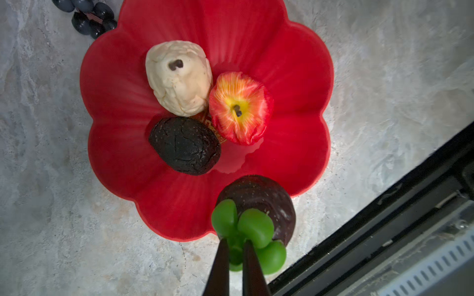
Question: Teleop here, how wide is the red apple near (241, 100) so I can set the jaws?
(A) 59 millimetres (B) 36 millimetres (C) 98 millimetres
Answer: (A)

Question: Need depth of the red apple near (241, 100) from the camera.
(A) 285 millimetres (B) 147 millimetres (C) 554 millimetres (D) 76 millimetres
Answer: (B)

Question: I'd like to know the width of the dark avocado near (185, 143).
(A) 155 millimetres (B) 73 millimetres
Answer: (B)

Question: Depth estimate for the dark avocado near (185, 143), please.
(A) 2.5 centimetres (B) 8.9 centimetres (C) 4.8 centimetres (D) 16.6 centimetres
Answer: (D)

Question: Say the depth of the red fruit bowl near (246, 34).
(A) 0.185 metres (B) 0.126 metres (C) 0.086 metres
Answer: (A)

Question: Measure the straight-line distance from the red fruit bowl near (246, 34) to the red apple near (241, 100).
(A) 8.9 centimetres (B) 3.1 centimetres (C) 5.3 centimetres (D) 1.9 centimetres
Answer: (A)

